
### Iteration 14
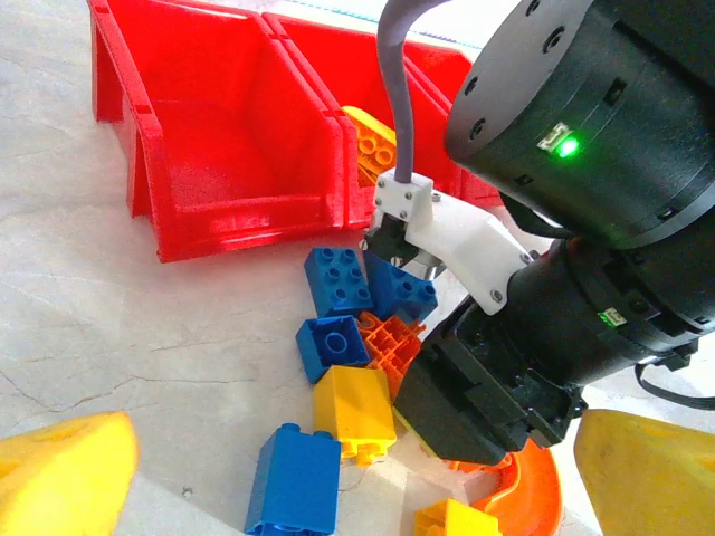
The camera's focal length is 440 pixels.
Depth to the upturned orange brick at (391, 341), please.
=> About 26.5 centimeters.
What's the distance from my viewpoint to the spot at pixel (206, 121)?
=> About 34.8 centimeters.
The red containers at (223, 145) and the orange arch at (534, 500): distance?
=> About 31.9 centimeters.
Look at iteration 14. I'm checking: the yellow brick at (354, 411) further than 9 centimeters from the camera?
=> Yes.

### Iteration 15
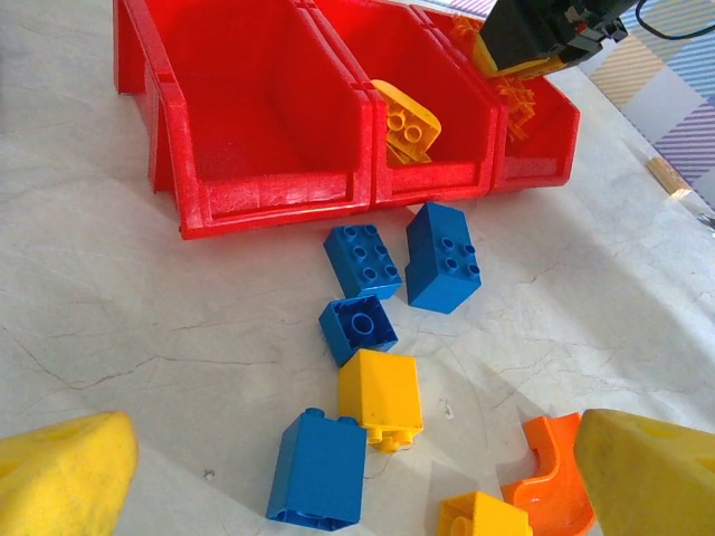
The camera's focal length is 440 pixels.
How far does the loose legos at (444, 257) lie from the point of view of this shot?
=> About 27.5 centimeters.
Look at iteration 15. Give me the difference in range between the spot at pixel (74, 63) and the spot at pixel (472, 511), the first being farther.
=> About 9.4 centimeters.
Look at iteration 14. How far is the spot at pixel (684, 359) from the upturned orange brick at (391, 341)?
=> About 14.4 centimeters.

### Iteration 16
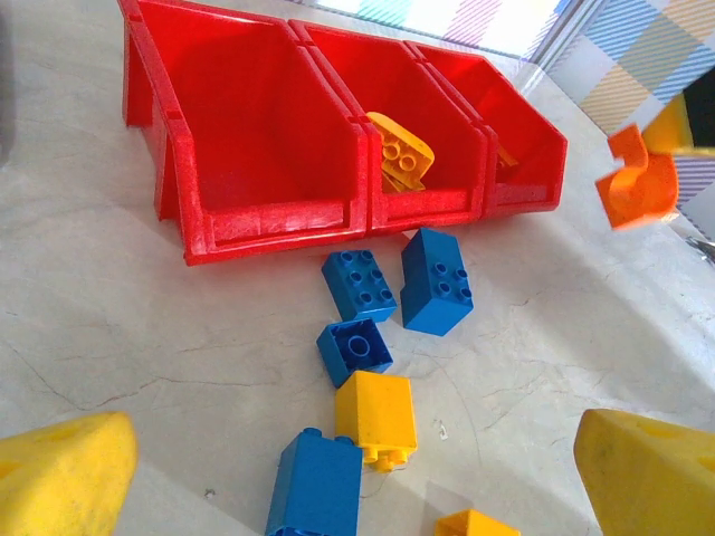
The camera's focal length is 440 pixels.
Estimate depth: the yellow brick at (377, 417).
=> About 21.7 centimeters.

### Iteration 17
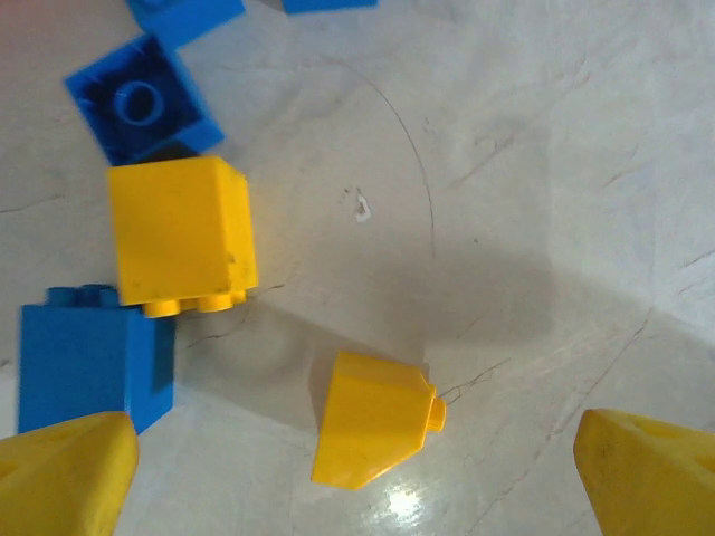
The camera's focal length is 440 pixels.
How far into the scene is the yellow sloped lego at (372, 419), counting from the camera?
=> About 12.0 centimeters.
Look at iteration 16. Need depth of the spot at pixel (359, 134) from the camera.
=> About 27.4 centimeters.
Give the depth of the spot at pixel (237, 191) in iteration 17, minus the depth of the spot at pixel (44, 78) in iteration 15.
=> -14.4 centimeters.
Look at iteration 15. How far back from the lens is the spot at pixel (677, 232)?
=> About 52.4 centimeters.
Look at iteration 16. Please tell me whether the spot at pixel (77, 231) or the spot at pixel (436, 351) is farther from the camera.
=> The spot at pixel (436, 351).
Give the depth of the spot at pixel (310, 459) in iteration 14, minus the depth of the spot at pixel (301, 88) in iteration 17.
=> 4.3 centimeters.
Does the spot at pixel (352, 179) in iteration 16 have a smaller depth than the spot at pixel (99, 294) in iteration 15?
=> No.
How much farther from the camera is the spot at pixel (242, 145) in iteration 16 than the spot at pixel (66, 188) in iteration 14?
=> 8.3 centimeters.
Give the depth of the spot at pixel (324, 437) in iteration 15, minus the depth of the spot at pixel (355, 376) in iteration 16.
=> -3.9 centimeters.
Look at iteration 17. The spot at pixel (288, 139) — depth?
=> About 15.1 centimeters.
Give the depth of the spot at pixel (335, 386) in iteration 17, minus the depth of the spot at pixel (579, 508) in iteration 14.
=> -15.2 centimeters.
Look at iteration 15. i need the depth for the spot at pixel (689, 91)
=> About 66.9 centimeters.
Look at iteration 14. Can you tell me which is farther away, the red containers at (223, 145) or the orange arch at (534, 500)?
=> The red containers.
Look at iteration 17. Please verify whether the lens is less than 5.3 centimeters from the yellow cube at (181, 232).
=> No.
